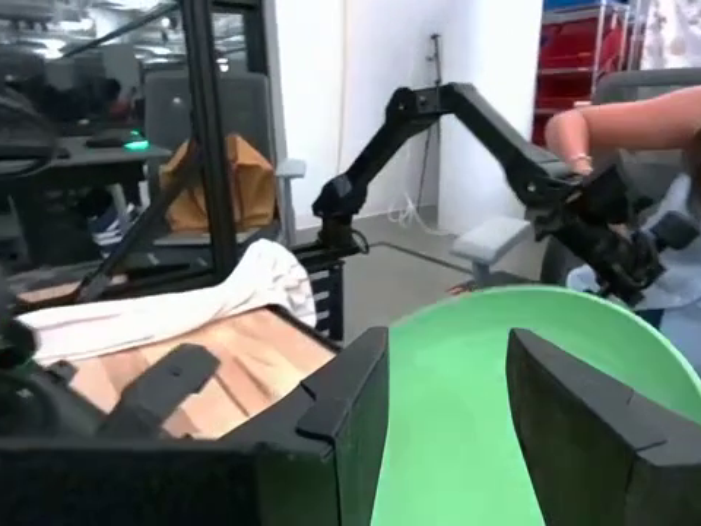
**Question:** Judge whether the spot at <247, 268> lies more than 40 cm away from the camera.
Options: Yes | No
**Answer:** Yes

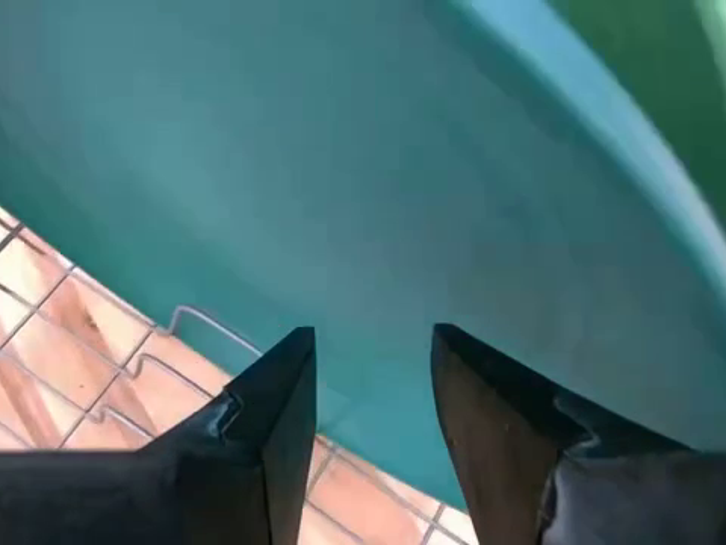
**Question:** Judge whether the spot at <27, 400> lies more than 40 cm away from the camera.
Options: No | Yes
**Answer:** No

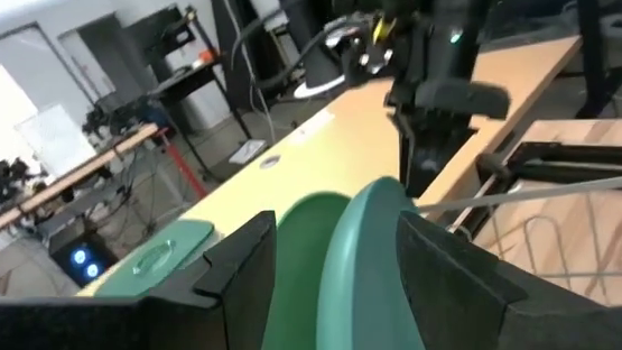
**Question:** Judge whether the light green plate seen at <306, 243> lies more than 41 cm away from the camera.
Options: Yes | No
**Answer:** No

